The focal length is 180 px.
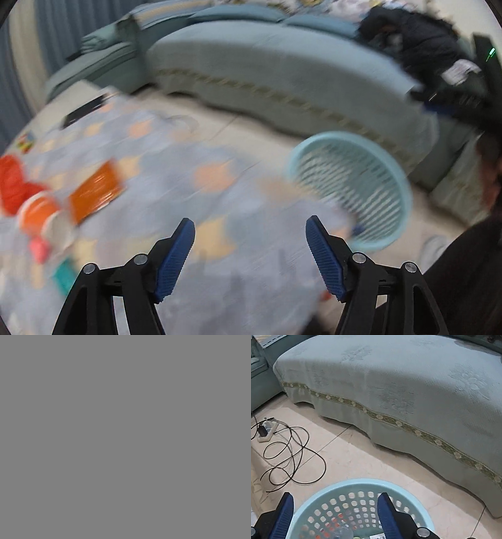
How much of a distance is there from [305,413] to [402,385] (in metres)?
0.819

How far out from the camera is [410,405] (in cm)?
57.4

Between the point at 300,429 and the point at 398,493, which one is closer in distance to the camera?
the point at 398,493

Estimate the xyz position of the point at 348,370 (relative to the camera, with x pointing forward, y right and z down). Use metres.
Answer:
(0.650, -0.097, -0.254)

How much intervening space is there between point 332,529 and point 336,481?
374 mm

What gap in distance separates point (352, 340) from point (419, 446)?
0.578m

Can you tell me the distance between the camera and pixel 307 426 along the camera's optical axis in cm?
104.1

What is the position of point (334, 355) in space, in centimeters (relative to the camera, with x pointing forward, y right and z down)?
(70.5, -16.3, -35.3)

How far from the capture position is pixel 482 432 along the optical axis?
0.437 metres

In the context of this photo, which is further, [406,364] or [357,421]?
[357,421]

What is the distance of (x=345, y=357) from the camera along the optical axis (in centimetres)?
66.6

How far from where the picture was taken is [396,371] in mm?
532

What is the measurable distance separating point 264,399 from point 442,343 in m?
1.368

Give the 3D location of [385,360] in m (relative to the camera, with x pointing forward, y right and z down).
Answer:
(0.573, 0.039, -0.259)

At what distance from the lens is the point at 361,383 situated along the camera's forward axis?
0.652 metres

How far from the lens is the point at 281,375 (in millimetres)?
1090

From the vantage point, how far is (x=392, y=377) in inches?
21.58

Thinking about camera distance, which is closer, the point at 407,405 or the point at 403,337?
the point at 407,405

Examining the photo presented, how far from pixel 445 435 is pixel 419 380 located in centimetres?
18.8

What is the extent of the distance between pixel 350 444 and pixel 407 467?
305 millimetres

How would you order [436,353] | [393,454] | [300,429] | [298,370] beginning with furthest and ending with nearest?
[300,429]
[298,370]
[393,454]
[436,353]

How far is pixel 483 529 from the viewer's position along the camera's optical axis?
51.6cm

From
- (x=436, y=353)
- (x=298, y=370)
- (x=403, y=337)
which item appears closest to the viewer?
(x=436, y=353)
